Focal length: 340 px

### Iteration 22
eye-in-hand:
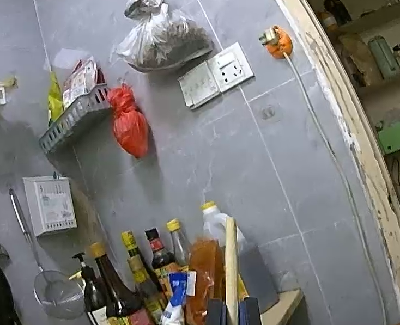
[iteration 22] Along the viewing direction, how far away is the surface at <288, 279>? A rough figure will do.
About 685 mm

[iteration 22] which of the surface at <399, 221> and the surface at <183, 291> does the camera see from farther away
The surface at <183, 291>


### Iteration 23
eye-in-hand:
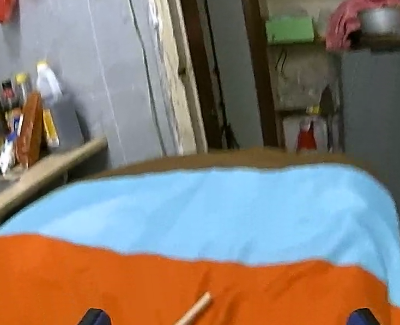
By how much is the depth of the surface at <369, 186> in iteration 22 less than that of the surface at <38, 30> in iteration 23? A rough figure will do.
232 mm

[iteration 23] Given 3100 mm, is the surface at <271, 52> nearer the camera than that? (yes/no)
Yes

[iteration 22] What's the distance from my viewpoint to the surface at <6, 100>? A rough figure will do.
About 781 mm

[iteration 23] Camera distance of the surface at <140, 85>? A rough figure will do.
About 783 mm

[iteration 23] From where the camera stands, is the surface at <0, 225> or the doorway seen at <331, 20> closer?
The surface at <0, 225>

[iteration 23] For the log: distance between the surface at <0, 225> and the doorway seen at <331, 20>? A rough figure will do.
About 1696 mm

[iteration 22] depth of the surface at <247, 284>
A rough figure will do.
About 631 mm

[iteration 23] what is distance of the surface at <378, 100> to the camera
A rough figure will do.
About 903 mm

